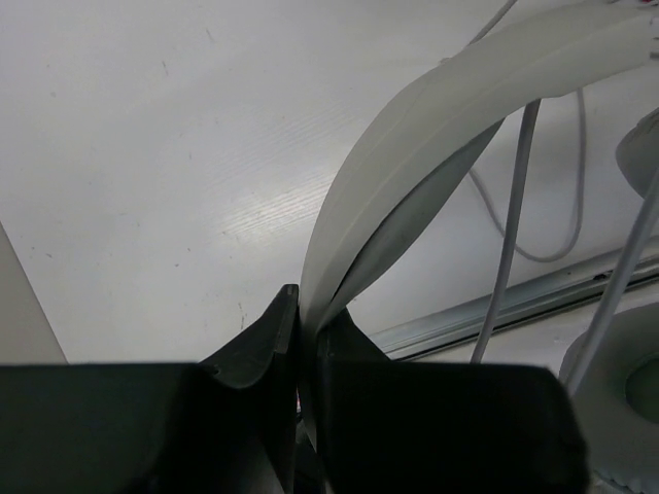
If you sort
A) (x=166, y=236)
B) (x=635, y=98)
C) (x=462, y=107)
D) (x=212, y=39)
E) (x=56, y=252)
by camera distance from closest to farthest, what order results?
1. (x=462, y=107)
2. (x=635, y=98)
3. (x=212, y=39)
4. (x=166, y=236)
5. (x=56, y=252)

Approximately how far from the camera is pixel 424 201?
9.4 cm

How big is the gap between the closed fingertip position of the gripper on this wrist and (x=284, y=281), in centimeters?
32.5

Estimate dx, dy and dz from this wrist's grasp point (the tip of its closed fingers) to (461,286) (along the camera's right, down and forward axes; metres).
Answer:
(0.148, 0.022, 0.286)

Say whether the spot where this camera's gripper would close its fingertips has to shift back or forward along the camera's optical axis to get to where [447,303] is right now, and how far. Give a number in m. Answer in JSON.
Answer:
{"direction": "forward", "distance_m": 0.291}

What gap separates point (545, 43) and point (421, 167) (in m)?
0.030

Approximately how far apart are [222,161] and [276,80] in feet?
0.352

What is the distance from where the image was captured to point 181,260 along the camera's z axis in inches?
19.31

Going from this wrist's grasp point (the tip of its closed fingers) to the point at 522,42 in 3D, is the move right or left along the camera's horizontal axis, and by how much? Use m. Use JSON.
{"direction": "right", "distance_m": 0.043}

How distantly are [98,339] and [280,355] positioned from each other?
544 millimetres

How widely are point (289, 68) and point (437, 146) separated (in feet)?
1.313

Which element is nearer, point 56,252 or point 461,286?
point 461,286

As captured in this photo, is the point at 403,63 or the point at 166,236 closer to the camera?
the point at 403,63

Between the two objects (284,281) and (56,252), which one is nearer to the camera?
(284,281)

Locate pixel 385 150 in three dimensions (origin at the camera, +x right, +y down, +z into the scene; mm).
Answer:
(12, -22, 90)

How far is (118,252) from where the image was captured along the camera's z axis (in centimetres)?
50.5

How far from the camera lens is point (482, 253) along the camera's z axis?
1.398 ft

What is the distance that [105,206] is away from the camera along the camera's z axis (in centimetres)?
49.8

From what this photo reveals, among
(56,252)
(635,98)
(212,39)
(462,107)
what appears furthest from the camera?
(56,252)

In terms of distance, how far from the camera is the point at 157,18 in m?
0.452

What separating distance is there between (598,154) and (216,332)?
45.9cm

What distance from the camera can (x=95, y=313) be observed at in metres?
0.524

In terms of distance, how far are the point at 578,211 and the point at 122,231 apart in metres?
0.517

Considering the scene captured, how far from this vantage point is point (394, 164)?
8.5cm

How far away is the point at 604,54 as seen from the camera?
0.068 m

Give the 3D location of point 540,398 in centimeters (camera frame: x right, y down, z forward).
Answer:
(1.7, 1.2, 3.2)

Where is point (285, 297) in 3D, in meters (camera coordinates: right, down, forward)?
(-0.013, 0.015, 0.125)
